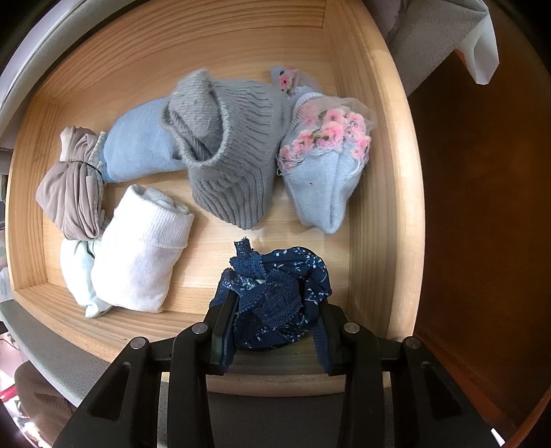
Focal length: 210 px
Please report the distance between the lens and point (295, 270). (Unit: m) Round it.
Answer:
Approx. 0.11 m.
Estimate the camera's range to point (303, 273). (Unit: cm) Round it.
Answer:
Approx. 11 cm.
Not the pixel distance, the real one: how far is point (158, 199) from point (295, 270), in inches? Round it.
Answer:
Approx. 4 in.
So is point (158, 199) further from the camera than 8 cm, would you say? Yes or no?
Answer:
Yes.
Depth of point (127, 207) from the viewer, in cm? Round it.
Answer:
Approx. 12 cm.
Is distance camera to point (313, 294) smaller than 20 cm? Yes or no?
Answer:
Yes.
